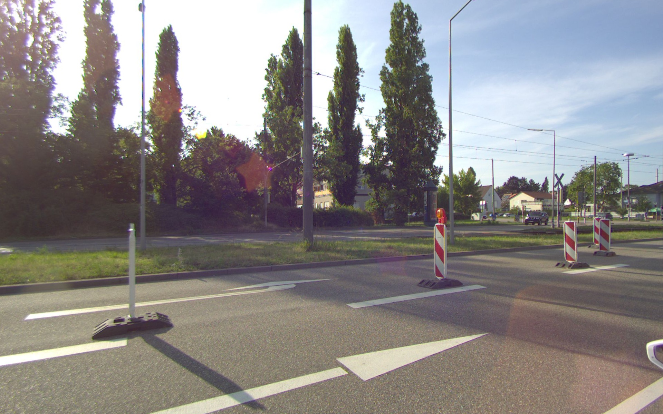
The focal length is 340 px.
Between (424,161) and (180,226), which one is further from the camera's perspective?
(424,161)

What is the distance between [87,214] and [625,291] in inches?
1069

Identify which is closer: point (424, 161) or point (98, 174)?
point (98, 174)

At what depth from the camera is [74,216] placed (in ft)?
72.4

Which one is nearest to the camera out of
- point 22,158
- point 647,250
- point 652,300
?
point 652,300

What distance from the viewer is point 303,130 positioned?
433 inches

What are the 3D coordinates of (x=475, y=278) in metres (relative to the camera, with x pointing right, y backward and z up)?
(2.99, -7.17, -1.39)

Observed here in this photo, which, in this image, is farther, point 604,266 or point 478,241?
point 478,241

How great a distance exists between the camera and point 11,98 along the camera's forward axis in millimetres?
22410

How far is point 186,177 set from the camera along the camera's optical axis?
26.9 metres

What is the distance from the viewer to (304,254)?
9449 millimetres

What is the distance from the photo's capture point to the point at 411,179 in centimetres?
4597

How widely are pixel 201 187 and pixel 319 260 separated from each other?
22.7 meters

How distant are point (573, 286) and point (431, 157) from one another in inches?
1629

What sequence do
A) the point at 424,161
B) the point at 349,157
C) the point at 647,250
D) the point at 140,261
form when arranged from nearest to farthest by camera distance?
the point at 140,261 → the point at 647,250 → the point at 424,161 → the point at 349,157

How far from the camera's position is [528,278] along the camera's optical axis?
7.19 meters

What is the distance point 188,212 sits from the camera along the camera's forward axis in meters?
25.9

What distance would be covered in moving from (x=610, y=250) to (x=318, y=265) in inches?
403

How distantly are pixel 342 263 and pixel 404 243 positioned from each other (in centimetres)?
413

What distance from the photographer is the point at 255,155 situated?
30188mm

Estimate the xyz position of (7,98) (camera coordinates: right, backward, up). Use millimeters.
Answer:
(-21710, -22595, 7112)

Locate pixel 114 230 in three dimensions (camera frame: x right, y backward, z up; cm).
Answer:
(-1439, -2226, -132)

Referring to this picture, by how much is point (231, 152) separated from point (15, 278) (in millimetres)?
42587
